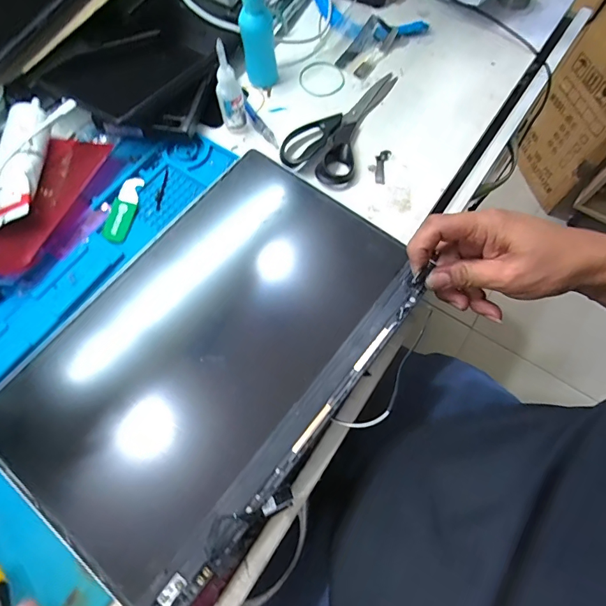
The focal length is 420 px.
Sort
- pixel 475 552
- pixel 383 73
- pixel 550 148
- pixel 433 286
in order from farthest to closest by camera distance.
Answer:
pixel 550 148 → pixel 383 73 → pixel 433 286 → pixel 475 552

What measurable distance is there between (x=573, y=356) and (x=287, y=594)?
37.10 inches

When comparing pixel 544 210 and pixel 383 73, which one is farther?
pixel 544 210

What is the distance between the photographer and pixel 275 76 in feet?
1.581

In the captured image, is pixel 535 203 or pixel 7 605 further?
pixel 535 203

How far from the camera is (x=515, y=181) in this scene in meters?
1.290

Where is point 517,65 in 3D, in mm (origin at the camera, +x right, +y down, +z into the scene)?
(254, -281, 492)

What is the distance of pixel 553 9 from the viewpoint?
531 mm

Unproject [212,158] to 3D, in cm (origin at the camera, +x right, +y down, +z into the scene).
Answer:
(-9.5, -15.2, 43.7)

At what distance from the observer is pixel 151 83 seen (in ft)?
2.036

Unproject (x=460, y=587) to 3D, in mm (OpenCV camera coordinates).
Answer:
(94, 169, 248)

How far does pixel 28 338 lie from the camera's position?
0.361 metres

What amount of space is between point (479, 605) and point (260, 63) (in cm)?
51.4

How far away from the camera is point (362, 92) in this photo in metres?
0.482

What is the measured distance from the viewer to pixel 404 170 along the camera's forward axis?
0.438 meters

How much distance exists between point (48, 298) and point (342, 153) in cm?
31.6

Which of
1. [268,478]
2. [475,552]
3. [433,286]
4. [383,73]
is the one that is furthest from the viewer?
[383,73]

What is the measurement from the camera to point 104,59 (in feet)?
1.759

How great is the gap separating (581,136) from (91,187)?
3.933 feet

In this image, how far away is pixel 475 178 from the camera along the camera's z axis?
0.471 meters

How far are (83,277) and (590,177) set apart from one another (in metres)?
1.249

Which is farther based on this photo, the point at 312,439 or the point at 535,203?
the point at 535,203

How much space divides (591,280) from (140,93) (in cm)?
62.9
